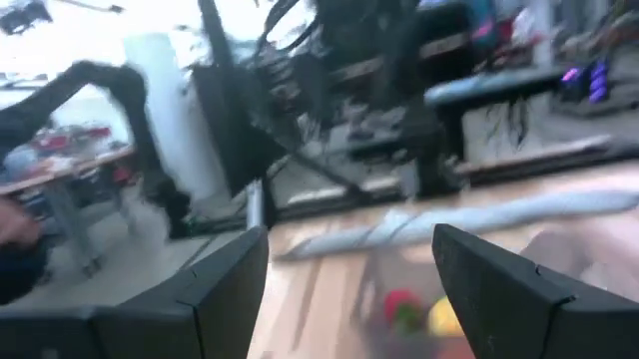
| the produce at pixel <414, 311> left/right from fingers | 8.4 centimeters right. |
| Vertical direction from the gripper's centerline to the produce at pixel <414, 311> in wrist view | Down. |
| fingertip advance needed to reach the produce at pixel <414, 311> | 16.2 centimeters. |
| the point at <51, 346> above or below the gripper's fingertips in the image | Below. |
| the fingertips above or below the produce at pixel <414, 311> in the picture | Above. |
